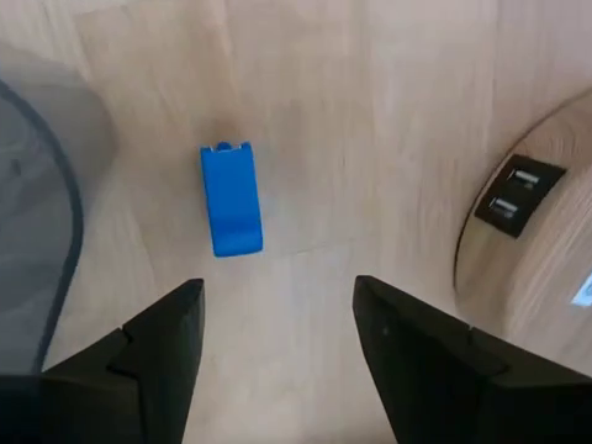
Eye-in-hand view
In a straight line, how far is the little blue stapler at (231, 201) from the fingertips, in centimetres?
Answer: 4 cm
